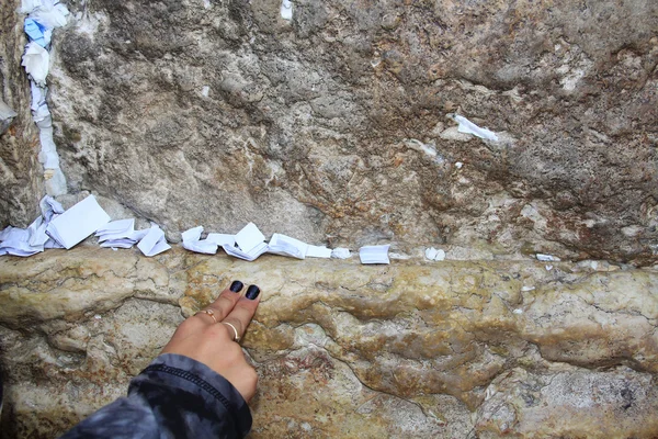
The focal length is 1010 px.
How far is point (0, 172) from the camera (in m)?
1.161
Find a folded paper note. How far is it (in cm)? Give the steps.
Position in the image: (78, 223)
Edge pixels: (52, 237), (102, 207)
Size in the image = √((102 − 52)² + (237 − 207)²) = 58 px
Actual size ≈ 7.0 cm
Depth = focal length × actual size ÷ size in the image = 1010 × 7.0 ÷ 58 = 121.9 cm
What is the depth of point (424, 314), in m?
1.142
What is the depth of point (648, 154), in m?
1.104
